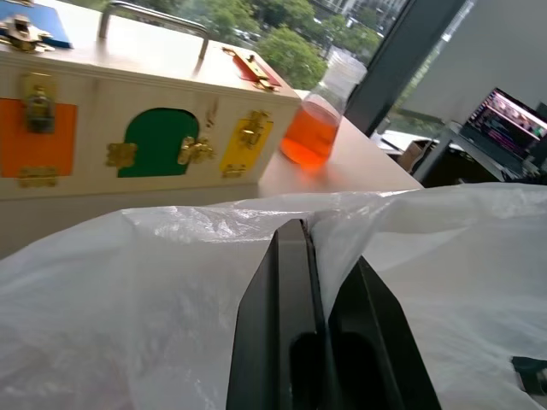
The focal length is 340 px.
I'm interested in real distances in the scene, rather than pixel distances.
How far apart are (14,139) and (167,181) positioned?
124 millimetres

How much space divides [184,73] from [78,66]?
0.073 m

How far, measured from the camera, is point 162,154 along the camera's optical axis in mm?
294

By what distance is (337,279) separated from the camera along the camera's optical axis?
67 mm

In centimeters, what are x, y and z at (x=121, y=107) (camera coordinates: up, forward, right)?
(7.1, 24.1, -10.9)

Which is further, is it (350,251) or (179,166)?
(179,166)

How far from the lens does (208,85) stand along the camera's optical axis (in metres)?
0.266

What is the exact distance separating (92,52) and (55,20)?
3.3cm

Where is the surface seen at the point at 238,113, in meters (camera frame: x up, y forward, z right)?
(0.084, 0.307, -0.032)

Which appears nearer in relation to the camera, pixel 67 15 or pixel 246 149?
pixel 67 15

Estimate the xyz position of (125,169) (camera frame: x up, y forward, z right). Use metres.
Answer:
(0.031, 0.286, -0.126)

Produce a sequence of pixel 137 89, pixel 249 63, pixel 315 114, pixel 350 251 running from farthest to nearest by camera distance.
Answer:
pixel 315 114, pixel 249 63, pixel 137 89, pixel 350 251

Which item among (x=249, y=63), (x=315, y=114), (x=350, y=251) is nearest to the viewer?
(x=350, y=251)

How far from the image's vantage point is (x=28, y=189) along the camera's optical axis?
0.838 ft

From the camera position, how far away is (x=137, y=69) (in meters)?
0.230

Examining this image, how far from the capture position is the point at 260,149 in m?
0.364

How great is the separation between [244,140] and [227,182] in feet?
0.195

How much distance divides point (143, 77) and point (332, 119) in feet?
0.974

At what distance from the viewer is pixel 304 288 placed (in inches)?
2.51

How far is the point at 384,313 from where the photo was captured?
0.202 feet

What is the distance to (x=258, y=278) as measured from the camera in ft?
0.231

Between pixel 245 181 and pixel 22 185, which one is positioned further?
pixel 245 181

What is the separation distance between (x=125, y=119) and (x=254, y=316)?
0.759 feet
